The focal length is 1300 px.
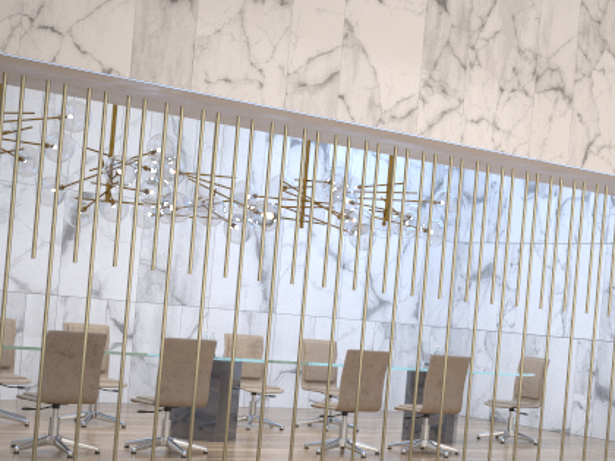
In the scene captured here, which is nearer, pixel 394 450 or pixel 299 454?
pixel 299 454

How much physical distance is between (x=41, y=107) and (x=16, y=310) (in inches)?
93.3

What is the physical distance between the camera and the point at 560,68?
30.0 feet

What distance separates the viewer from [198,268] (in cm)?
1663

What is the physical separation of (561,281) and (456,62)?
892 cm

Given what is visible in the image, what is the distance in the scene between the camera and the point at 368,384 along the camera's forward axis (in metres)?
12.1

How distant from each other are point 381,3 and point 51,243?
8.44 feet

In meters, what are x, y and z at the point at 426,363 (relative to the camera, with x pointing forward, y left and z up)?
(14.17, -1.31, -1.46)

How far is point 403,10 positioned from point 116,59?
2.02 metres

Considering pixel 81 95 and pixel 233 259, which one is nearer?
pixel 81 95

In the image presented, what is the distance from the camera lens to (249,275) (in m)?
17.0

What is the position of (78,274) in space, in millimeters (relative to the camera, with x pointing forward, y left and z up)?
(15762, 2696, -535)

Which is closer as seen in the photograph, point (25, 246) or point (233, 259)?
point (25, 246)

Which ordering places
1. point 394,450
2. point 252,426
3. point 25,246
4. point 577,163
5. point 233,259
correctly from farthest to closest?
point 233,259
point 25,246
point 252,426
point 394,450
point 577,163

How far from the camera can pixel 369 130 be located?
8.46m

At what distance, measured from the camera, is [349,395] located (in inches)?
471

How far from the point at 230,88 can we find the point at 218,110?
54 centimetres

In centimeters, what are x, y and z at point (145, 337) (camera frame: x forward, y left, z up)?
(1622, 198, -132)

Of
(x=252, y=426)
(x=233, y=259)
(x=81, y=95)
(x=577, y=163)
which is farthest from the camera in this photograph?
(x=233, y=259)

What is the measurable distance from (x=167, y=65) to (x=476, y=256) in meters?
11.6

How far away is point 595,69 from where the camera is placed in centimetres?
933

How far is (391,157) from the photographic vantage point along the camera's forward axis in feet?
45.6

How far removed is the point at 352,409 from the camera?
12.0 meters
